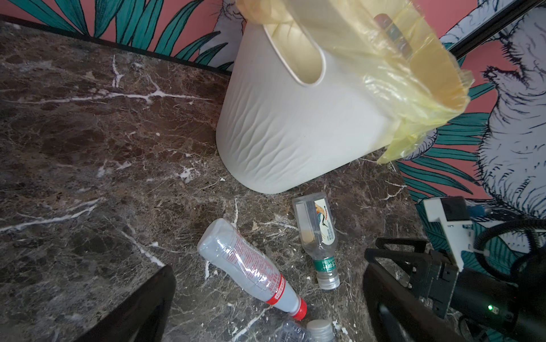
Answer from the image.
After a 120 millimetres push forward along its pointing axis, is the end effector still shy of the white-green label near (325,220)? Reply YES or NO. YES
From the tips of the fingers, how far forward along the approach axis is the green-white label near (325,265)? Roughly is fine. 173 millimetres
Should the TCP slide left or right to align with the white-green label near (325,220)? right
Lateral offset, tool tip to the green-white label near (325,265)? Roughly is fine. right by 104 millimetres
